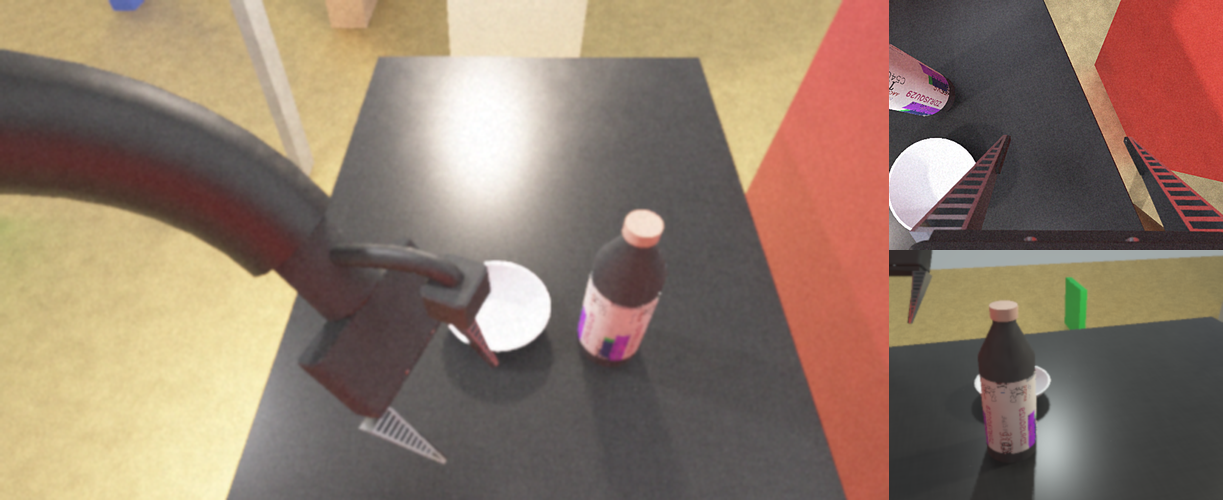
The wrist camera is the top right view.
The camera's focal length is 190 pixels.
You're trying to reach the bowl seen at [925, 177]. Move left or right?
Left.
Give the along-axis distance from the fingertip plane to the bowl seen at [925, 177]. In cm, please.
Around 7.7 cm.
